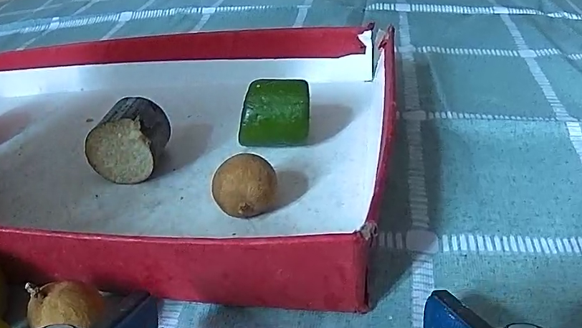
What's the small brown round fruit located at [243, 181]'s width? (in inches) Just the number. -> 1.0
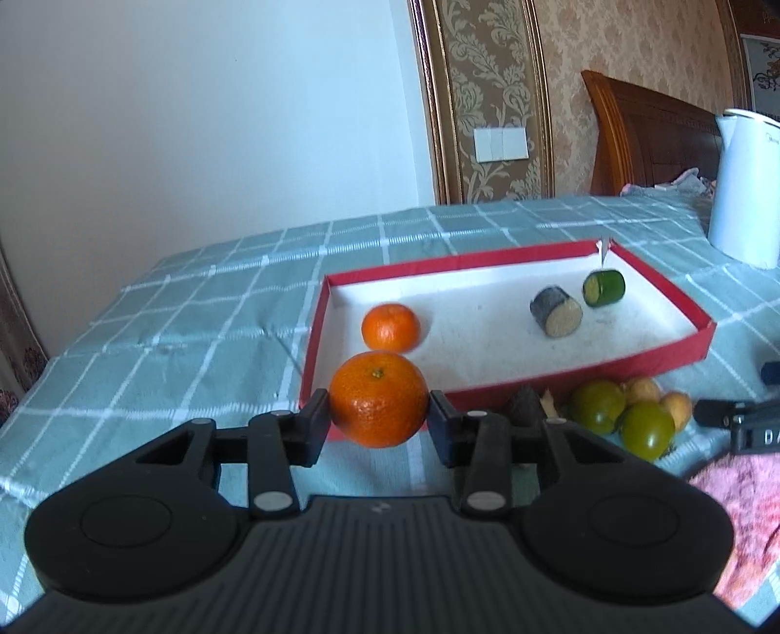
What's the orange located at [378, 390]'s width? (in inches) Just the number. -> 1.5
